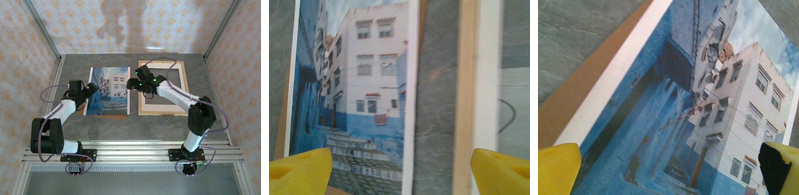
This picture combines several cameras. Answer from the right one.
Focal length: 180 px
Compute the distance along the gripper's forward axis from the finger tips to the backing board located at (x=567, y=107).
4.8cm
Must the end effector translate rightward to align with the backing board located at (x=567, y=107)? True or false?
false
